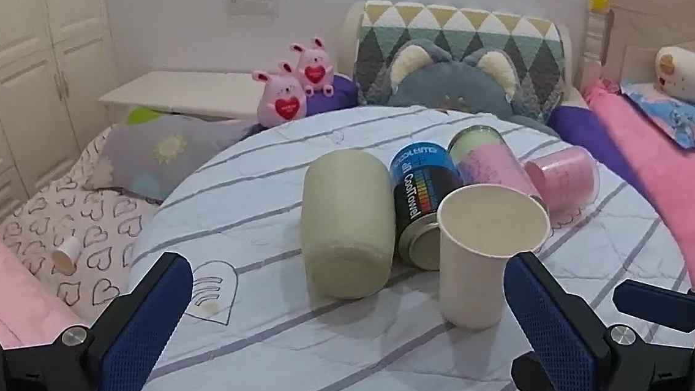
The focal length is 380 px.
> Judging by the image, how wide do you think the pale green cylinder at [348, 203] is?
6.9 centimetres
